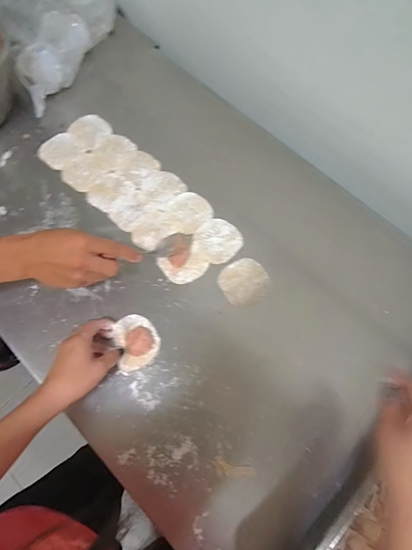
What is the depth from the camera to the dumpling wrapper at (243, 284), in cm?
56.2
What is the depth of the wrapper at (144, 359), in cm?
50.9
